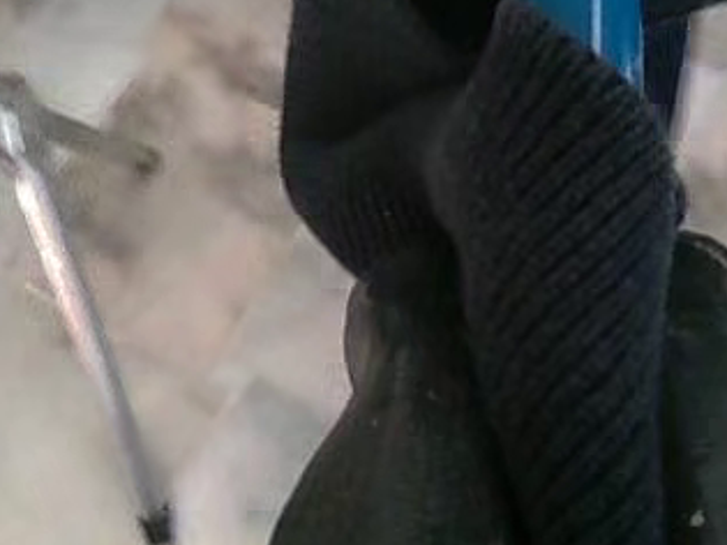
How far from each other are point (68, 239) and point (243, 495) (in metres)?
0.262

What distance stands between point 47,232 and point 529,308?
0.708 meters

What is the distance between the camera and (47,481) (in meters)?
0.856

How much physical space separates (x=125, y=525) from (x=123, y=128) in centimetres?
46.7

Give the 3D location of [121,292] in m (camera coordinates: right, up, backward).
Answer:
(-0.239, -0.020, -0.949)

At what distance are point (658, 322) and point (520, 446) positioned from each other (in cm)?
1.2

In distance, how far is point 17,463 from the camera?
870 millimetres

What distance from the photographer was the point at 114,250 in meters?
0.981

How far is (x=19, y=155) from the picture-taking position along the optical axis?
2.270 ft

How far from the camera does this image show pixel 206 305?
92.8cm

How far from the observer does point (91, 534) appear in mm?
822

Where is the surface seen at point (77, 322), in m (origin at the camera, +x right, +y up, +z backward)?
(-0.221, -0.039, -0.747)

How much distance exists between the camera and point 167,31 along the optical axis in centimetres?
117.3

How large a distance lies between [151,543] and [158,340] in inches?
7.82

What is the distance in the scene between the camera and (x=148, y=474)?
827 mm

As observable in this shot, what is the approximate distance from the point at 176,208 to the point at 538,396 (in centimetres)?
97.1

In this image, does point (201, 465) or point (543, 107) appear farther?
point (201, 465)

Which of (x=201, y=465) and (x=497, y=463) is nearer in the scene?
(x=497, y=463)

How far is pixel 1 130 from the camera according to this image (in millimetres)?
683

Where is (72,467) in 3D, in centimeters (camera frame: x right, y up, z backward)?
(-25.8, -17.5, -85.9)

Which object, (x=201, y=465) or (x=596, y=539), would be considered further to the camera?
(x=201, y=465)
